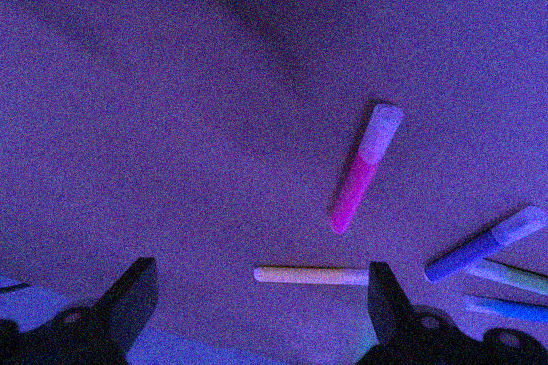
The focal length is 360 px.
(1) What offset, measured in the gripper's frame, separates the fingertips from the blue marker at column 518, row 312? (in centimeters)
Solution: right 25.1, then down 12.7, then forward 19.4
